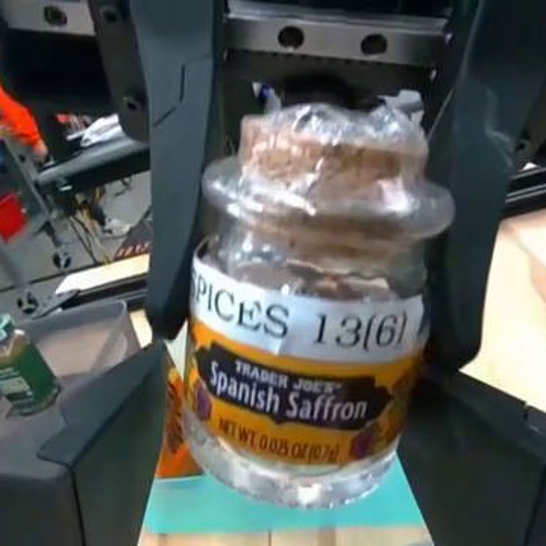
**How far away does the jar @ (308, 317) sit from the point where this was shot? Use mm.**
about 65 mm

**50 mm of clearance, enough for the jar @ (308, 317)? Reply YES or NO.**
YES

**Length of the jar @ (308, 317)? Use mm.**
about 59 mm

